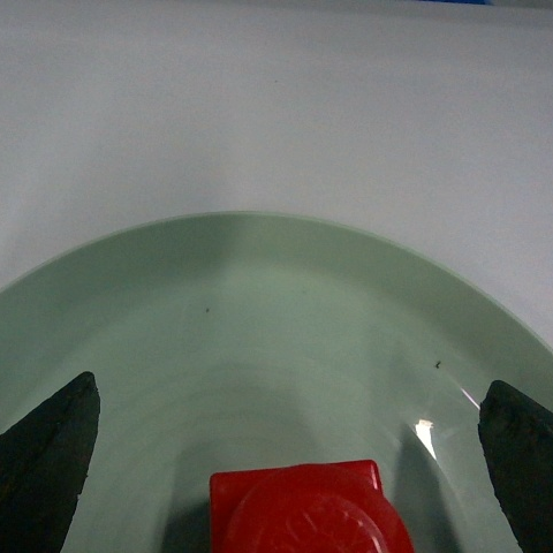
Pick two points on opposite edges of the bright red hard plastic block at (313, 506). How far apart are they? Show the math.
Physical size ~ 3.3 cm
Endpoints: (211, 506), (392, 506)
Size in pixels = 392 - 211 = 181 px
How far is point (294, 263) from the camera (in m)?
0.140
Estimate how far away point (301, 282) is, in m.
0.140
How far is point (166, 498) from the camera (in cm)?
11.2
